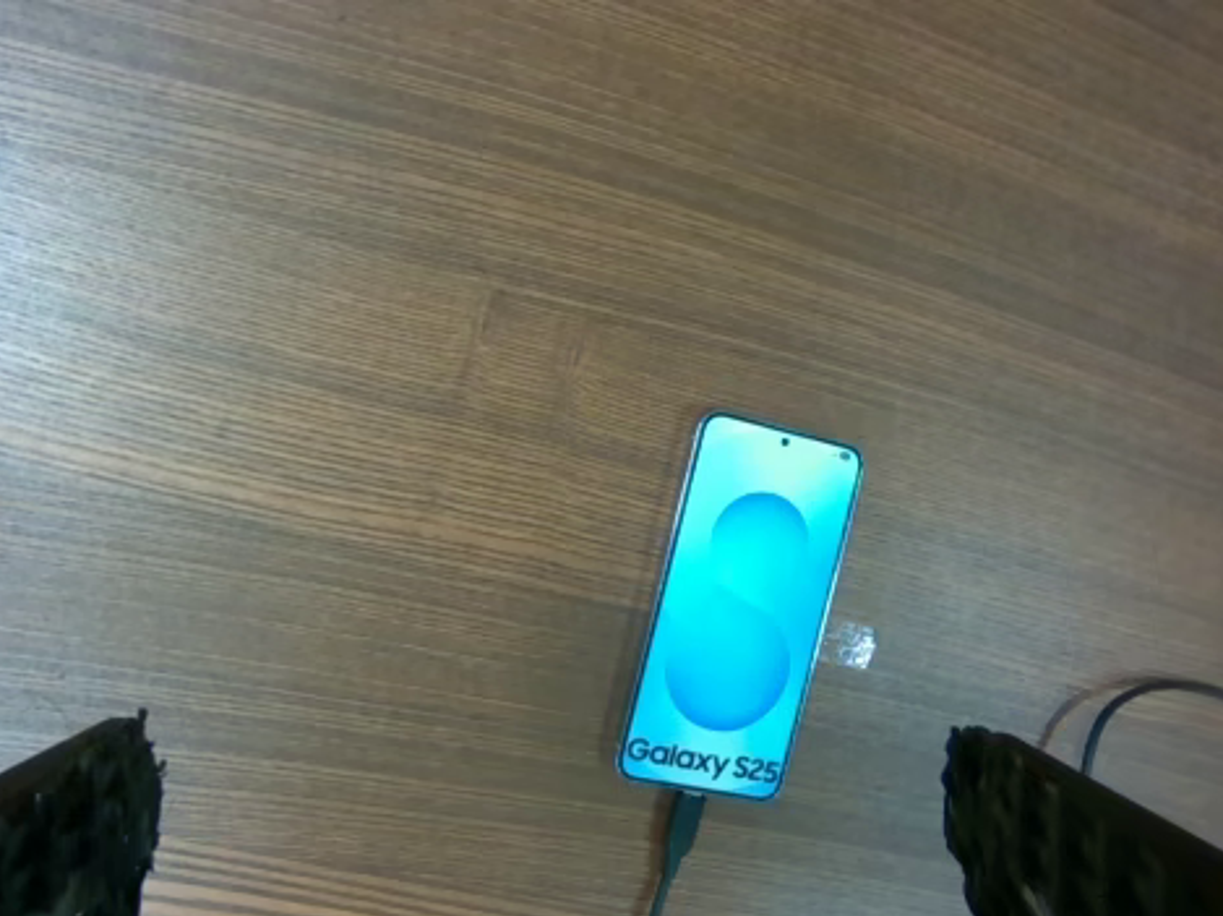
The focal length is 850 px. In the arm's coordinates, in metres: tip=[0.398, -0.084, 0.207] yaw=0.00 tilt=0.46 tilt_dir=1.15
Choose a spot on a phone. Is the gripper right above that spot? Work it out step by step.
Phone: pixel (770, 484)
Going straight down, the gripper lands at: (444, 538)
Gap right in the picture ≈ 0.124 m
Gap up in the picture ≈ 0.021 m
Picture right, in the arm's axes = (cos(yaw), sin(yaw)) = (cos(0.00), sin(0.00)) = (1.000, 0.000)
Picture up, in the arm's axes = (-sin(yaw), cos(yaw)) = (0.000, 1.000)
Move = gap right · picture right + gap up · picture up = 0.124 · (1.000, 0.000) + 0.021 · (0.000, 1.000) = (0.124, 0.021) m
New position = tip + move = (0.398, -0.084) + (0.124, 0.021) = (0.522, -0.063) m
Length of the move = √(0.124² + 0.021²) = 0.126 m
Lined up (within 0.02 m)? 0.126 ≥ 0.02, so no
